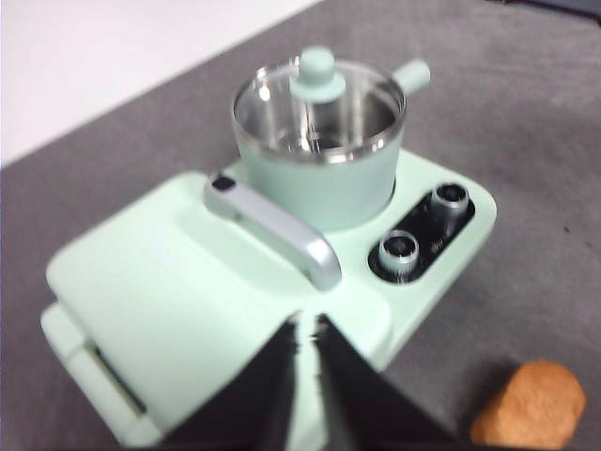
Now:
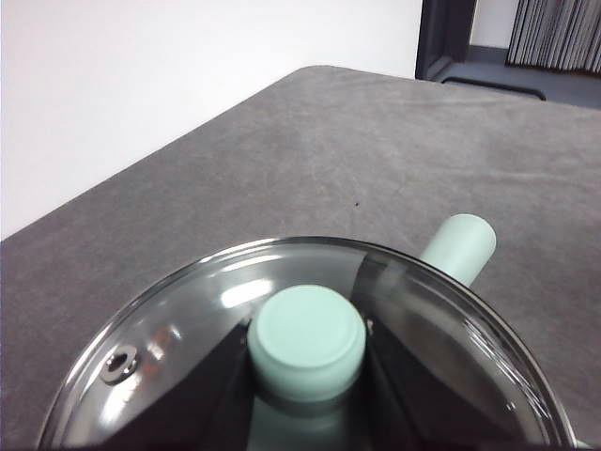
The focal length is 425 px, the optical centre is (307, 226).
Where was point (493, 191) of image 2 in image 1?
[478, 76]
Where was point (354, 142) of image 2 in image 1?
[390, 38]
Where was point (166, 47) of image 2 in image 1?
out of view
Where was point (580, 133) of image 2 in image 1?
[566, 42]
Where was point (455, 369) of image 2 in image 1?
[379, 109]
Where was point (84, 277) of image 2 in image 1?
[209, 106]
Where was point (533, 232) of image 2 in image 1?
[493, 102]
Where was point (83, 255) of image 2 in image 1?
[207, 95]
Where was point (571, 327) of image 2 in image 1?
[488, 149]
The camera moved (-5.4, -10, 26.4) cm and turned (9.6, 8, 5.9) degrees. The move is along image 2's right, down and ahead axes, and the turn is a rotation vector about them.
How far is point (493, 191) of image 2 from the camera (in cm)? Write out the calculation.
In image 1: (478, 76)
Lens distortion: small
With the camera's turn undone = (478, 76) rotated by (-9.6, -8, -5.9) degrees = (395, 144)
Parallax in x = 395 - 493 = -98 px
Pixels from centre = 395 - 307 = 88 px
Depth = (focal length × move right - pixels from centre × move ahead) / parallax = (425 × (-5.4) - 88 × 26.4) / (-98) = (-2295 - 2323.2) / (-98) = -4618.2 / (-98) = 47.1 cm
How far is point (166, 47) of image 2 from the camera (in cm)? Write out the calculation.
In image 1: out of view, so can't triangulate
Depth ≈ 53.6 cm
